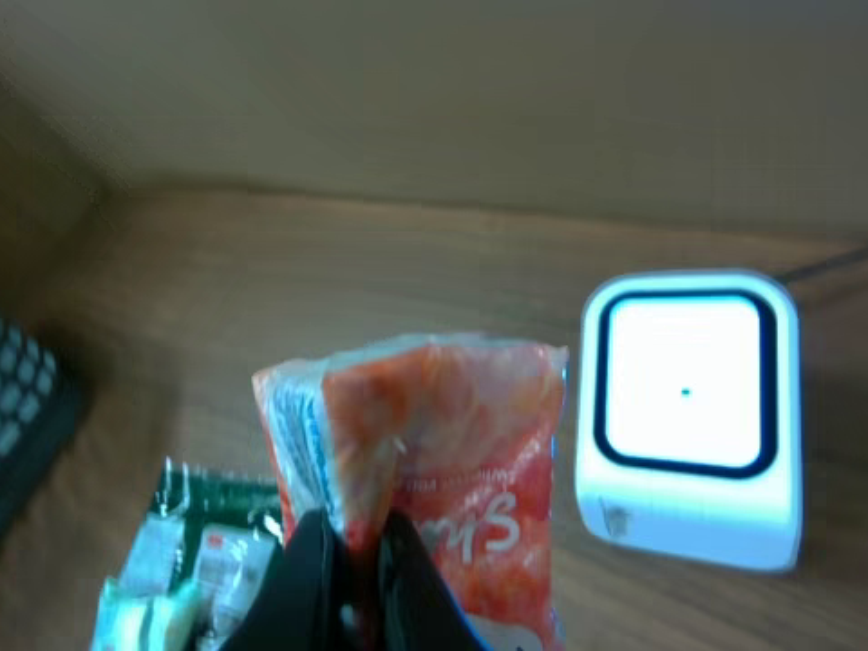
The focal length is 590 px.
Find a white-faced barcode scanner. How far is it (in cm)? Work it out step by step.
Position in the image: (691, 391)
Edge pixels: (688, 272), (688, 557)
Span in pixels = 557 - 272 = 285 px
Actual span ~ 13.6 cm
Distance from the camera = focal length * actual span / span in pixels = 590 * 13.6 / 285 = 28.2 cm
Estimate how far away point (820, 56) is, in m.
0.268
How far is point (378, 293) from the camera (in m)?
0.488
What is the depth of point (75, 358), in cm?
64.9
